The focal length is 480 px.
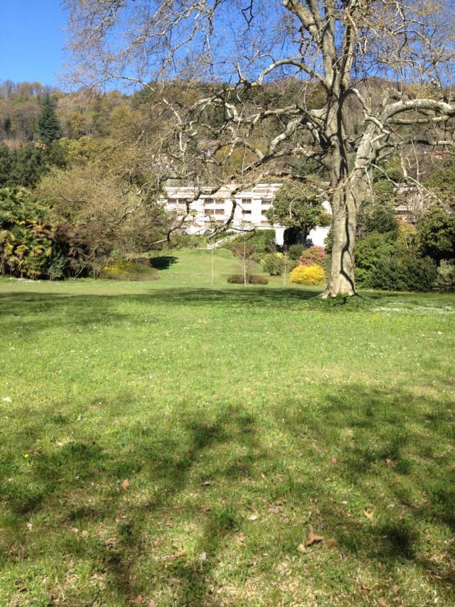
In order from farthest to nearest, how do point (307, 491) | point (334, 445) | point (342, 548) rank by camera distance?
point (334, 445) > point (307, 491) > point (342, 548)

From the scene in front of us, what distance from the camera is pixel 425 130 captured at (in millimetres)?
15758

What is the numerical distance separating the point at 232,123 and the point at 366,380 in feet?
39.7

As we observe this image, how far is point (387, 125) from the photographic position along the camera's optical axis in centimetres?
1580

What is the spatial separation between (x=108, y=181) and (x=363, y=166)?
1131cm

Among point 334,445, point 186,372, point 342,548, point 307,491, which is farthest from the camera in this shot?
point 186,372

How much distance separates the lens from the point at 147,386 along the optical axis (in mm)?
6422

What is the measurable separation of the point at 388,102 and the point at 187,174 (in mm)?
8598

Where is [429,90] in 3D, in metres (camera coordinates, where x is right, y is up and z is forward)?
(6.27, 6.59, 14.94)

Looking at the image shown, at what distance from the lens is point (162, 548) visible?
10.1ft

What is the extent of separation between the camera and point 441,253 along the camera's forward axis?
30828 millimetres

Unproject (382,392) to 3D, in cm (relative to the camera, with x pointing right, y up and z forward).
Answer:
(205, -118, 636)

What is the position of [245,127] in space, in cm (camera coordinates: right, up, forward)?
(60, 584, 1595)

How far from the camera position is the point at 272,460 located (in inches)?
169

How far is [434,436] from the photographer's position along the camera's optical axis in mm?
4883

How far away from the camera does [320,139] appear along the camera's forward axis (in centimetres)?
1692

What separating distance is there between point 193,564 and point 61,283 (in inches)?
1124

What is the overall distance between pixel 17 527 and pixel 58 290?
22350 mm

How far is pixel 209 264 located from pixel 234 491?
45545 mm

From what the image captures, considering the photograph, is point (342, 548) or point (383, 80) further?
point (383, 80)

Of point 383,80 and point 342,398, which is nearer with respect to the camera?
point 342,398

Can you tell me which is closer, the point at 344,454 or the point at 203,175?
the point at 344,454

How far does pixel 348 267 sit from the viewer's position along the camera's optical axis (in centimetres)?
1722
